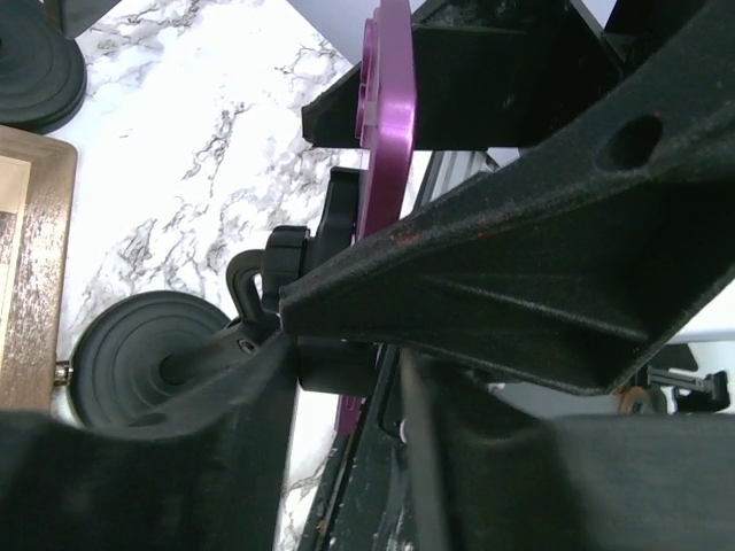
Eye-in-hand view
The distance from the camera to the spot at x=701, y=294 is 7.7cm.
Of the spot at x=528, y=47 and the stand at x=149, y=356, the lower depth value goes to the spot at x=528, y=47.
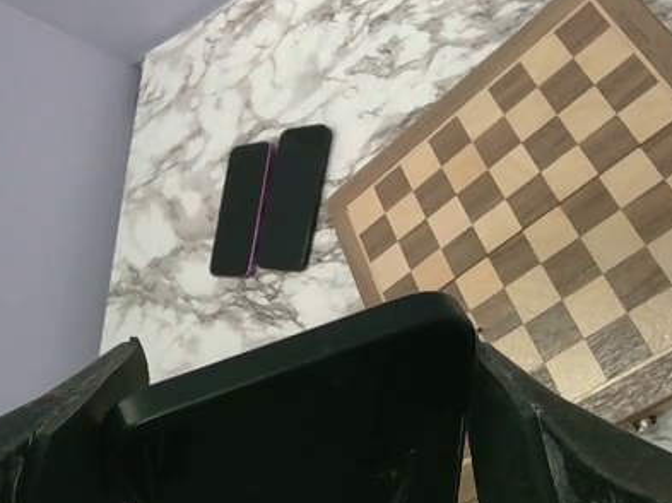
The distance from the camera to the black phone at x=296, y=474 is 12.7cm.
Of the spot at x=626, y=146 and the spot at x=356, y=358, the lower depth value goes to the spot at x=356, y=358.
